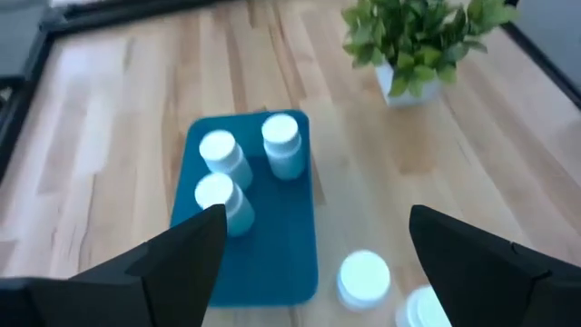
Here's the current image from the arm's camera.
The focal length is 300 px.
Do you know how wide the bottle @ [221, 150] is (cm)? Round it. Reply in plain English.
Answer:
The bottle @ [221, 150] is roughly 4 centimetres across.
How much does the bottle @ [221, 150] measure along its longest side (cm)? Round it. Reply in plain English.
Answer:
Based on the photo, the length of the bottle @ [221, 150] is estimated at 7 centimetres.
